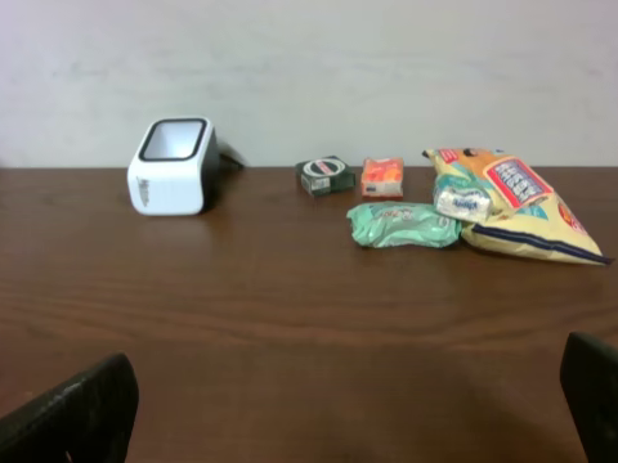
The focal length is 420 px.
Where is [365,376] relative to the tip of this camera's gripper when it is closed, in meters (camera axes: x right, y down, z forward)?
(0.034, 0.068, 0.198)

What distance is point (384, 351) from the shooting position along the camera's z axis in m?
0.310

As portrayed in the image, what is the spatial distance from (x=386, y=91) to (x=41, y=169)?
1.792 feet

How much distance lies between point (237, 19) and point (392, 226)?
1.084 ft

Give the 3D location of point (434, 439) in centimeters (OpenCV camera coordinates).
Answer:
(7.7, 12.6, 24.9)

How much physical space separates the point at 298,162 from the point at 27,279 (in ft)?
1.159

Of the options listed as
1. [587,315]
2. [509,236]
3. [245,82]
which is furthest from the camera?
[245,82]

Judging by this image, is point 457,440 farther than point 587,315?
No

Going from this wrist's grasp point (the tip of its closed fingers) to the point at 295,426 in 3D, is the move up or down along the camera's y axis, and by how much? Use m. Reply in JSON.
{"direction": "down", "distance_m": 0.089}

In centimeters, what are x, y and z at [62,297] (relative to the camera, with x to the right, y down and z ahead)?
(-22.5, 6.1, 39.6)

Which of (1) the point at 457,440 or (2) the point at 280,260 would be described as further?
(2) the point at 280,260

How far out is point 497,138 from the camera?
0.550m

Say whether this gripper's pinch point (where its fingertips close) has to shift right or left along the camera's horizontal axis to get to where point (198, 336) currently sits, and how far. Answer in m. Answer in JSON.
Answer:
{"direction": "left", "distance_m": 0.093}

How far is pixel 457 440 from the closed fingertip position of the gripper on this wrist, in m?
0.196

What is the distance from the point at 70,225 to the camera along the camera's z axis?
0.512 m

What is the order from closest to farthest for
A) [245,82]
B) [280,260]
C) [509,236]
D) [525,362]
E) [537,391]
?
[537,391] → [525,362] → [509,236] → [280,260] → [245,82]

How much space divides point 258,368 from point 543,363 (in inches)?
8.11

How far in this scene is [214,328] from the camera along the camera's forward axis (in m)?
0.345

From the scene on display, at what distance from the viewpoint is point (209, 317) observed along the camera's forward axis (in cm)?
35.8

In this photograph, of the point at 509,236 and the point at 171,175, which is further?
the point at 171,175

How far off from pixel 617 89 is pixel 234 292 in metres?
0.526

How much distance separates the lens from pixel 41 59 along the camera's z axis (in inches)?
23.24

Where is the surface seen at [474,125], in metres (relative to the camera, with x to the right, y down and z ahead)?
(0.222, -0.142, 0.544)

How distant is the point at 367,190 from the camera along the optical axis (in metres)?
0.499

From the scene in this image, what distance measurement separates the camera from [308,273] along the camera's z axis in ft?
1.306

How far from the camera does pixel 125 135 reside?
2.072ft

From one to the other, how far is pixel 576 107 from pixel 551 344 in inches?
14.38
